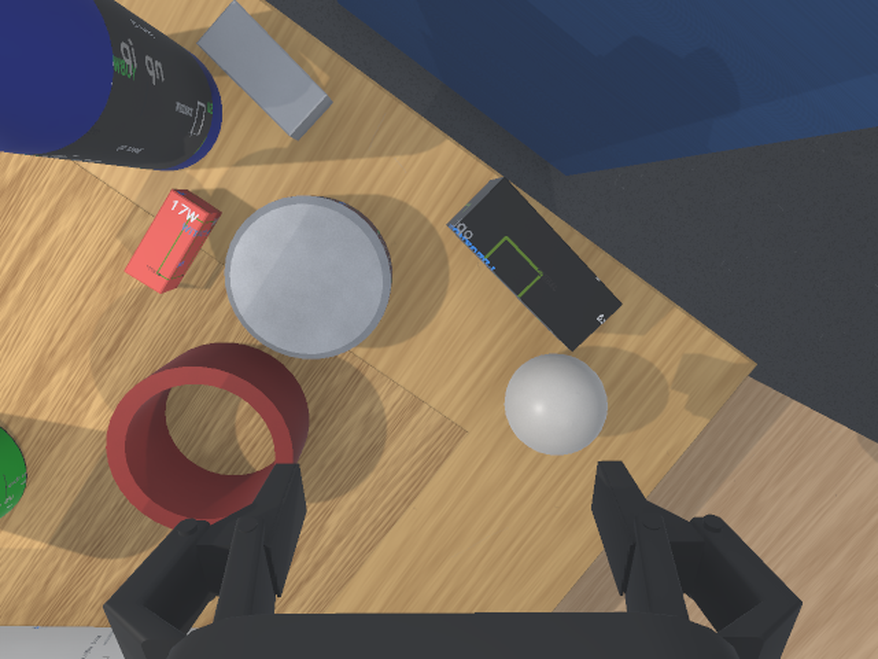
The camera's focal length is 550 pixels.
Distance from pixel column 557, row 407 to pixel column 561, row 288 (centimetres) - 6.1 centimetres
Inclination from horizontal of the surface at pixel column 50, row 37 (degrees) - 62 deg
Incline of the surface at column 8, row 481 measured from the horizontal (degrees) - 90 deg
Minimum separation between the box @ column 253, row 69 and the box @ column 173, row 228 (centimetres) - 5.7 centimetres
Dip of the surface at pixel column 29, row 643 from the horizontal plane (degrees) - 90 deg
